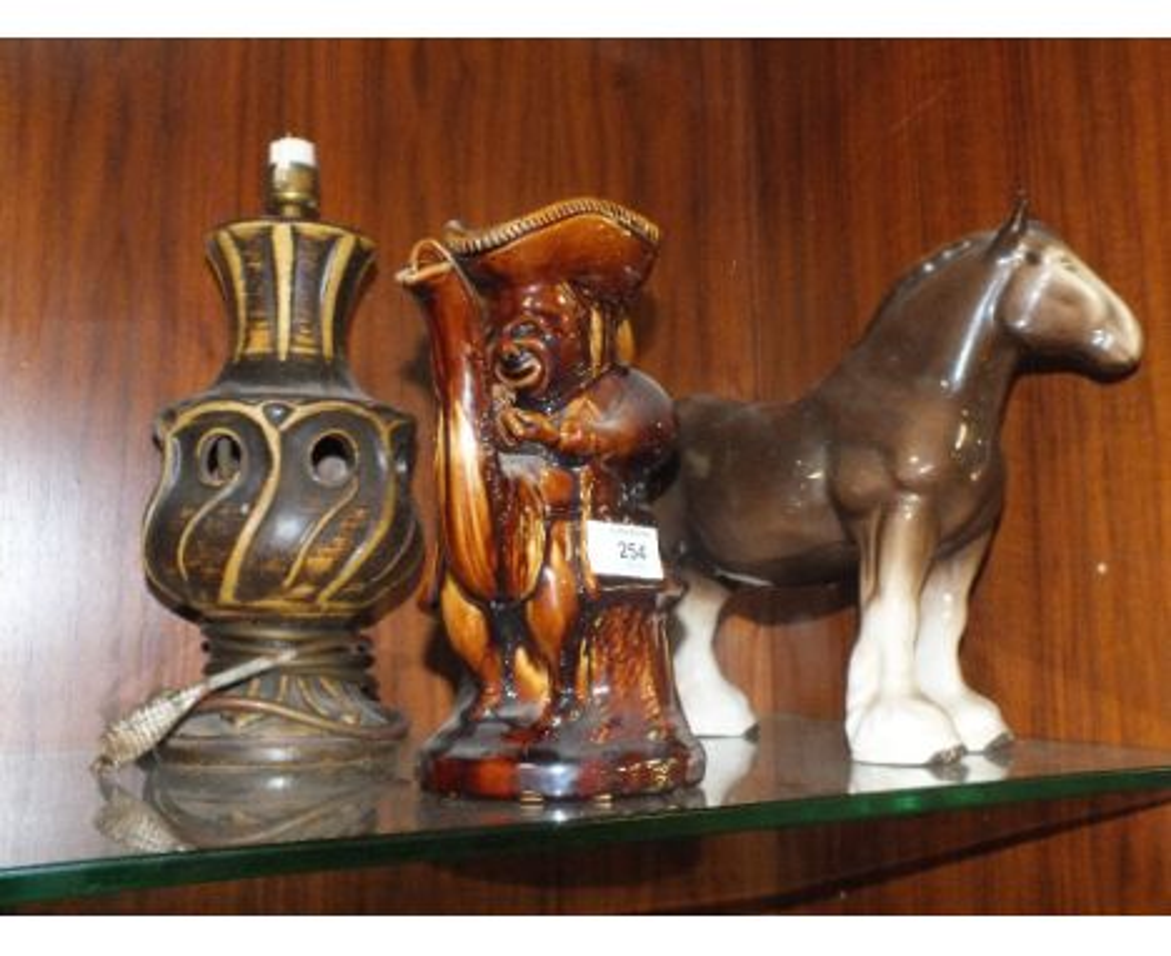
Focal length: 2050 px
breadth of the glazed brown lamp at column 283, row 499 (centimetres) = 11.3
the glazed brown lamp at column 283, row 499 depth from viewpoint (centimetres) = 89.2
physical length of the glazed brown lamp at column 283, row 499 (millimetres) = 277
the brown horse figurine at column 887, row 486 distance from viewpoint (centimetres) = 90.0
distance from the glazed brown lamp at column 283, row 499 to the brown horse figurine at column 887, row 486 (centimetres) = 26.4
